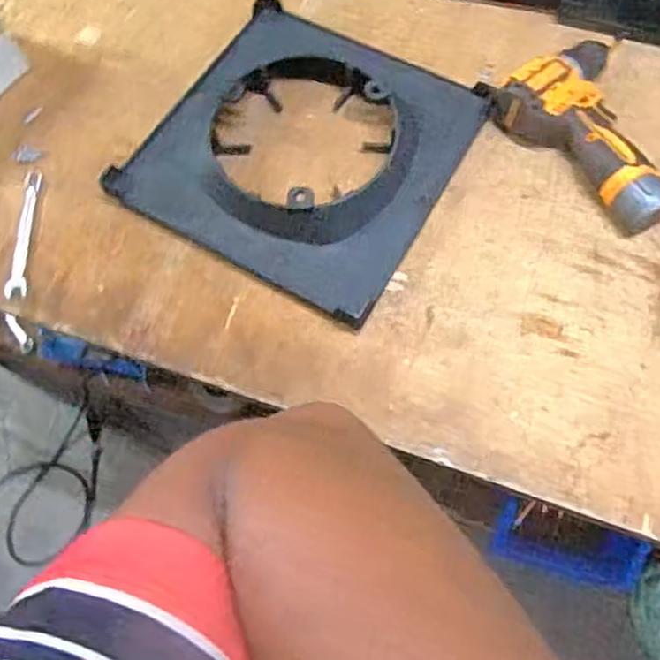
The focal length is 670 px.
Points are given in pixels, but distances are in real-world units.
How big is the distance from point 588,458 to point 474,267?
0.633 feet

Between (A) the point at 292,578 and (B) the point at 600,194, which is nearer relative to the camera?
(A) the point at 292,578

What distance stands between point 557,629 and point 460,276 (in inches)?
27.44

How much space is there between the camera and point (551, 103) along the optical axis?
0.635m

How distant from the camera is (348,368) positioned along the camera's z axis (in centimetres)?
61.7

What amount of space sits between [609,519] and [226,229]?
416mm

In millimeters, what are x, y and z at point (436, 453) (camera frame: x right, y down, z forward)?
(90, 101, 580)

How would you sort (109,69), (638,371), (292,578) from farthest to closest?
1. (109,69)
2. (638,371)
3. (292,578)

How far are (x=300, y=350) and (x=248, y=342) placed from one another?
0.048 m

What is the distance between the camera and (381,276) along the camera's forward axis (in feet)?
2.071

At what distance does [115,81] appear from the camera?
28.80 inches

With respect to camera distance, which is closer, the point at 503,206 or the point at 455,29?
the point at 503,206

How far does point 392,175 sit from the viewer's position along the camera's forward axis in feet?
2.132

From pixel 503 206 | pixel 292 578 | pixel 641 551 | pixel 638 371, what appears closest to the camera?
pixel 292 578

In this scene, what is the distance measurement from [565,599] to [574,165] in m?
0.702

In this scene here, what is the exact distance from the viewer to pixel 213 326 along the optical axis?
633 mm

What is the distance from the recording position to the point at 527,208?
25.70 inches

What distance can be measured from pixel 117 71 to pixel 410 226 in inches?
15.03

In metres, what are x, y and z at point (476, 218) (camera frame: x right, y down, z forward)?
(0.144, -0.110, 0.648)

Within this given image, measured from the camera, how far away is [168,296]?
0.645m

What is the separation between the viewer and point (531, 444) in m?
0.581

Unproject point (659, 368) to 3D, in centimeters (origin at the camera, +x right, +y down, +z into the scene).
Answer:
(29.2, 3.3, 59.3)

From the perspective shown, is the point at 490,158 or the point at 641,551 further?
the point at 641,551
